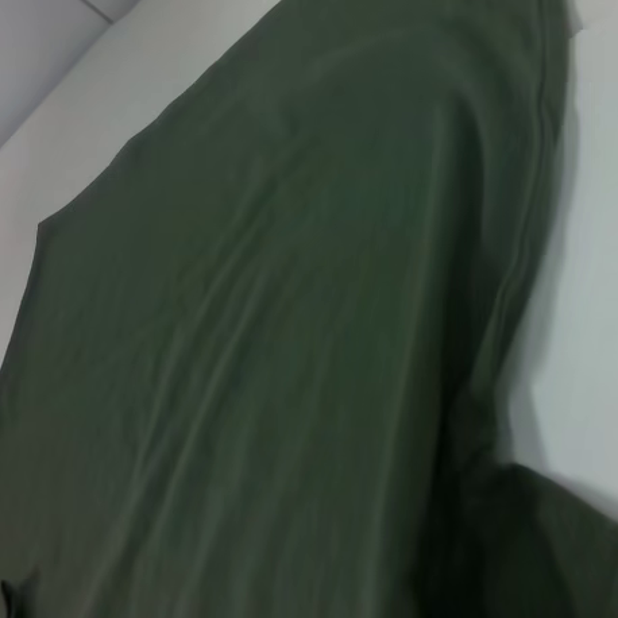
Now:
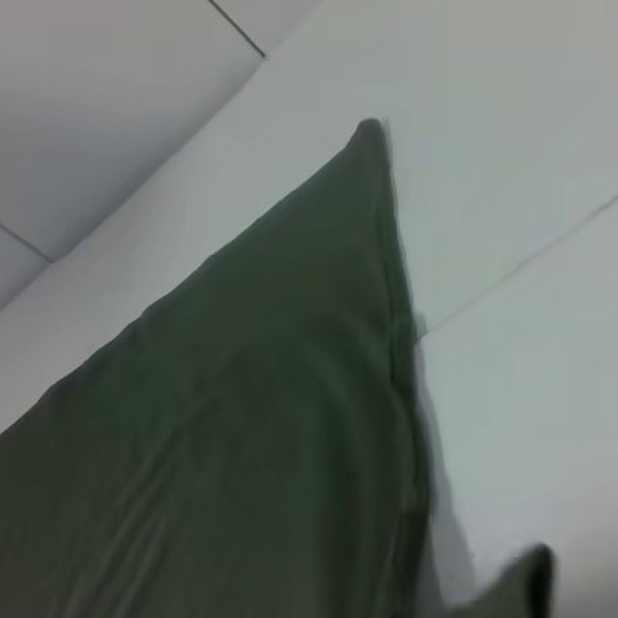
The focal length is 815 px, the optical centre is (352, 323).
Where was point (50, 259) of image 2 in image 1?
[110, 20]
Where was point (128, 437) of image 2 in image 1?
[216, 186]
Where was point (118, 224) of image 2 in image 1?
out of view
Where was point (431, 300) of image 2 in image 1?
out of view
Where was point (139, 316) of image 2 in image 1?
[217, 62]
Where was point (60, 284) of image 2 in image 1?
[124, 44]
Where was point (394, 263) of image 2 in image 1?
out of view
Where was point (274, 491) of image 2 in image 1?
[399, 220]
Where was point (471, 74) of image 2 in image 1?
out of view
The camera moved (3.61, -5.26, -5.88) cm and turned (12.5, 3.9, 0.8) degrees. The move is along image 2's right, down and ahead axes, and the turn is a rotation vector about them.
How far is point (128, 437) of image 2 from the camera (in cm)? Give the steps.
Same point in image 1: (216, 186)
Lens distortion: small
With the camera's turn undone = (216, 186) rotated by (-12.5, -3.9, -0.8) degrees = (159, 367)
Parallax in y = 367 - 437 = -70 px
Pixels from centre = 367 - 323 = 44 px
Depth = (focal length * move down - pixels from centre * move ahead) / parallax = (815 * (-5.26) - 44 * (-5.88)) / (-70) = (-4286.9 - (-258.72)) / (-70) = -4028.18 / (-70) = 57.5 cm
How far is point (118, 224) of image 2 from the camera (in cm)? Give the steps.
Same point in image 1: out of view, so can't triangulate
Depth by eye ≈ 96.0 cm
